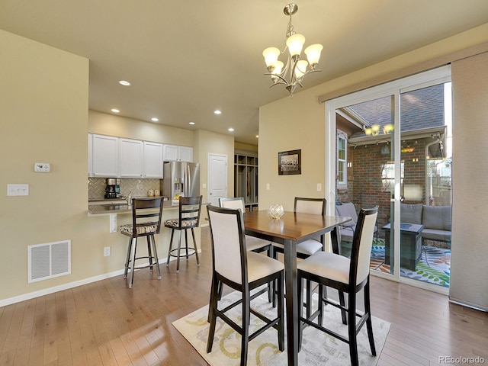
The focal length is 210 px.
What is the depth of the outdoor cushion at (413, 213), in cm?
266.8
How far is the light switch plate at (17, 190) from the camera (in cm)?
224.0
